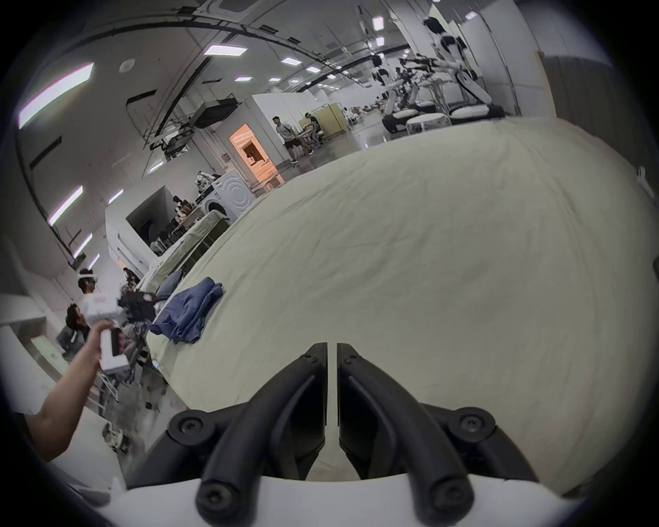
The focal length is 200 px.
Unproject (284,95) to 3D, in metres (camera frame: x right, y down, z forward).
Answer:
(-1.897, -7.105, 6.097)

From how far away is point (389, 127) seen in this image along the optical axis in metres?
2.946

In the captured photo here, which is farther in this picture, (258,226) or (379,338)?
(258,226)

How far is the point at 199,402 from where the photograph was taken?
0.742ft

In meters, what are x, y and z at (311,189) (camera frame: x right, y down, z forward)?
(-0.072, -0.296, 0.736)

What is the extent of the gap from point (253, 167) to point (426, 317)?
8.505 metres

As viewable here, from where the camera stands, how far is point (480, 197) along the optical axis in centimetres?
26.4

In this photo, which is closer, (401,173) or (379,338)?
(379,338)

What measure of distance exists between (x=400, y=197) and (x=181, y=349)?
2.074 feet

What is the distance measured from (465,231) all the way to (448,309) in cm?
13.3

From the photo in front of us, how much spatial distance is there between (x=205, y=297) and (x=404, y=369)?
0.477 meters

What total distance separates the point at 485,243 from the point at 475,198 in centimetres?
11.8

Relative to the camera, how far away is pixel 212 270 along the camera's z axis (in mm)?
641

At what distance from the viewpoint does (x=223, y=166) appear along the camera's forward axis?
250.63 inches

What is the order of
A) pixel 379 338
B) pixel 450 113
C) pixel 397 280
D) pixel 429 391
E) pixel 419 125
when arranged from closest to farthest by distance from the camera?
pixel 429 391 < pixel 379 338 < pixel 397 280 < pixel 419 125 < pixel 450 113

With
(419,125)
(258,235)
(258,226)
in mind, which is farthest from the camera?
(419,125)

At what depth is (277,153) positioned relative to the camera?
21.324ft

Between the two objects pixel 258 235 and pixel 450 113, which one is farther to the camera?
pixel 450 113

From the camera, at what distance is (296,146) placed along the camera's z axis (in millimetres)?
6240

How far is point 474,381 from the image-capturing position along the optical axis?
0.118 meters

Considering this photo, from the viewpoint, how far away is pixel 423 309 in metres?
0.195

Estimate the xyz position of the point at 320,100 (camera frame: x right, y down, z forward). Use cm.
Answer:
(-35.5, -680.3, 625.3)

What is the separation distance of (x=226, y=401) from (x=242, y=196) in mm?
2959
